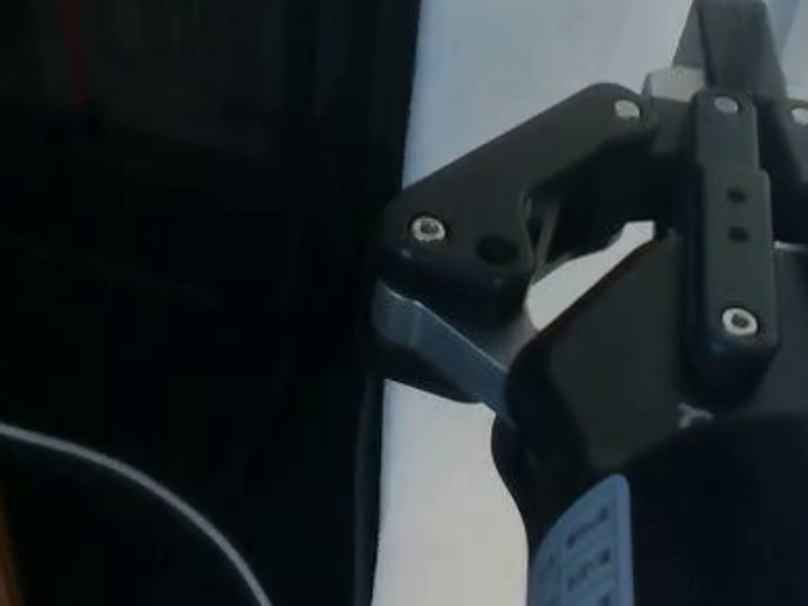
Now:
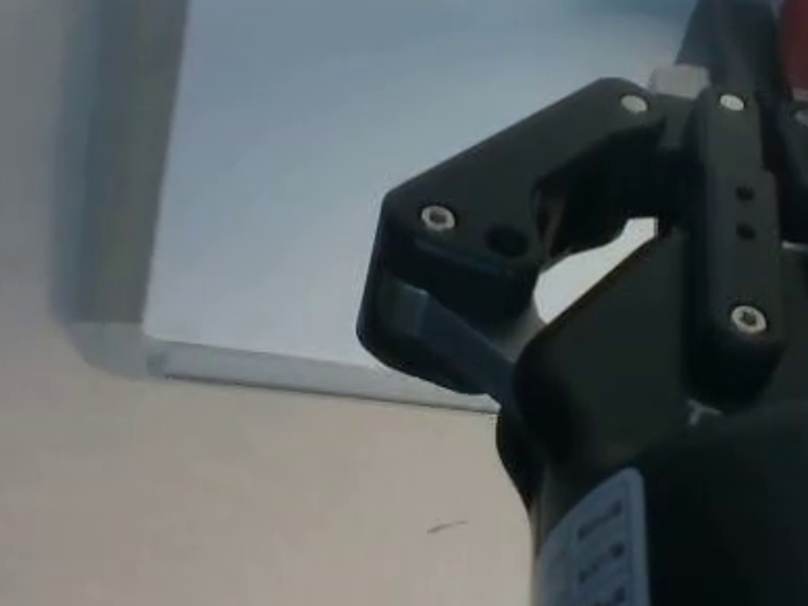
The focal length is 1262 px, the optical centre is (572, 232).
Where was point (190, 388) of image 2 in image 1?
hidden
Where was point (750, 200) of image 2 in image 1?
moved
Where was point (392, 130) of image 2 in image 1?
out of view
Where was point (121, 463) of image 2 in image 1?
hidden
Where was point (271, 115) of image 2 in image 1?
out of view
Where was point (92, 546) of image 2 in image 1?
hidden
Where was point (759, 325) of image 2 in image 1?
moved
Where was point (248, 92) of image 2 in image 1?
out of view
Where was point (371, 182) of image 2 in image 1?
out of view
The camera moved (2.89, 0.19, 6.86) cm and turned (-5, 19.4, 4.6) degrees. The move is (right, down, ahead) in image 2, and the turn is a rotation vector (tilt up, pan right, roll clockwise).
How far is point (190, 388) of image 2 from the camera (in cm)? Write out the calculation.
Match in image 1: hidden, so can't triangulate
Estimated depth ~ 39.1 cm
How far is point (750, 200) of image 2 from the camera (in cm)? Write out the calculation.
Match in image 1: it moved, so can't triangulate
Estimated depth ~ 16.3 cm
